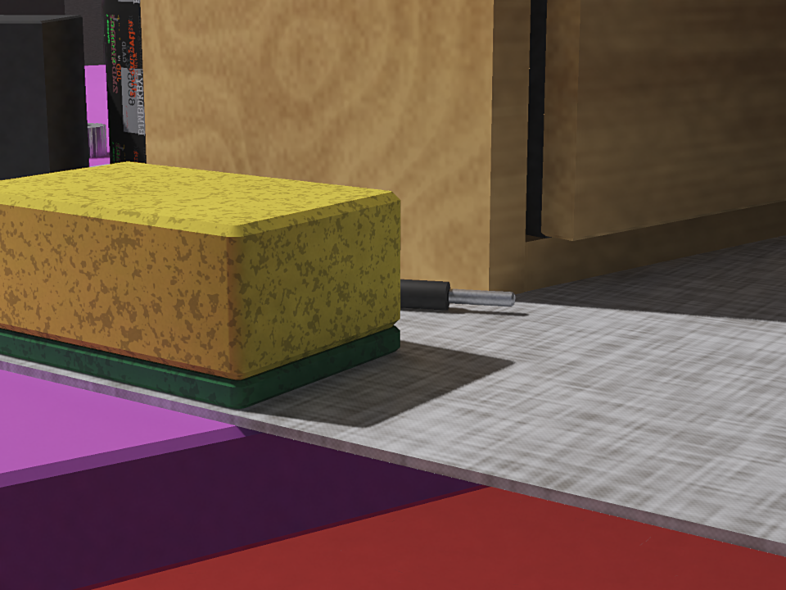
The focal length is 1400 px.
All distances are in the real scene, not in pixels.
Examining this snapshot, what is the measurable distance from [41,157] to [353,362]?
10.51 inches

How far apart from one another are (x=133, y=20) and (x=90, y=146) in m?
0.159

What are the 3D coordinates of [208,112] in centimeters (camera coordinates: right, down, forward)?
(-6.3, -6.2, 47.6)

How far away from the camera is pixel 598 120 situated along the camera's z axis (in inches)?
15.31

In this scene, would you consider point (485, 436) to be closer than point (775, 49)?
Yes

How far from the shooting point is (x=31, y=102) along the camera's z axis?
54.0 centimetres

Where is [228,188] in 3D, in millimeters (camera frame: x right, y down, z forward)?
(-39, -25, 333)

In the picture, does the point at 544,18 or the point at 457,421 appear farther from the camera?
the point at 544,18

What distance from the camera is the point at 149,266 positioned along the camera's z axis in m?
0.298

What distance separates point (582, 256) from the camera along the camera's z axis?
1.356 ft

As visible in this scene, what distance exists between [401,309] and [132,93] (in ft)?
0.726

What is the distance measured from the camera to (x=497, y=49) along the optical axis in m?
0.374

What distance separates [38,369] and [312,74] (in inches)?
5.90

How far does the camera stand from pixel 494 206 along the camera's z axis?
38.4 centimetres

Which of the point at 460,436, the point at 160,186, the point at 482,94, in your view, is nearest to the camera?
the point at 460,436

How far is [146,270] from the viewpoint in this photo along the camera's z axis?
0.980ft

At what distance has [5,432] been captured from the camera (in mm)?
285
